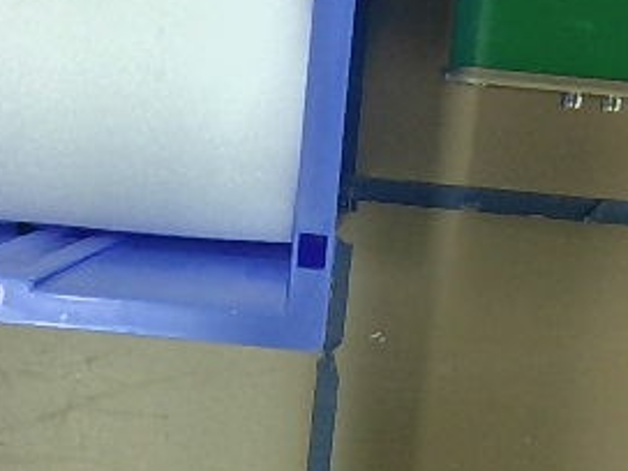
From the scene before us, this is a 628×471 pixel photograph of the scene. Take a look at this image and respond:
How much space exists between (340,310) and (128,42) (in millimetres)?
137

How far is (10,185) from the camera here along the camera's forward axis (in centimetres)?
41.1

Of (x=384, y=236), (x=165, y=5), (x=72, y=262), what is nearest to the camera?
(x=72, y=262)

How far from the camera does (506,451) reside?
17.82 inches

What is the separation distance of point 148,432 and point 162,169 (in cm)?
12.0

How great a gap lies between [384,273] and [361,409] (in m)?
0.060

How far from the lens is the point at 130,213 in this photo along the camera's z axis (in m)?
0.410

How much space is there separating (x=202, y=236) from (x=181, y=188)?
20 millimetres

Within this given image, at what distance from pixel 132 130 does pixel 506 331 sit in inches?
6.84

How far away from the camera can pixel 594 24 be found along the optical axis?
1.198 feet

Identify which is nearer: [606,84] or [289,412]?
[606,84]

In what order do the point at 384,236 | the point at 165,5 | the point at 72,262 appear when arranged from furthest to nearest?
1. the point at 384,236
2. the point at 165,5
3. the point at 72,262

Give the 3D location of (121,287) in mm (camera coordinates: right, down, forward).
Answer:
(-60, 16, 332)

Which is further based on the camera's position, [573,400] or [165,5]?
[573,400]

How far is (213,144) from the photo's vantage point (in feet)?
1.343

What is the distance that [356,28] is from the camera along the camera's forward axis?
1.086 feet

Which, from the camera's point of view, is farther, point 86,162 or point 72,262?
point 86,162

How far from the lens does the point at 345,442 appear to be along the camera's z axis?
0.454 metres

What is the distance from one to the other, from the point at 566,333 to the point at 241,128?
0.161 meters

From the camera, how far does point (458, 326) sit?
44.8 centimetres

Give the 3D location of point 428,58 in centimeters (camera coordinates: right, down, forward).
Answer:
(4.6, -7.1, 43.8)

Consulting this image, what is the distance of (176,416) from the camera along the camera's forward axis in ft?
1.495

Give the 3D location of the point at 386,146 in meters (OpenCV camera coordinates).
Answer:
(0.030, -0.036, 0.442)
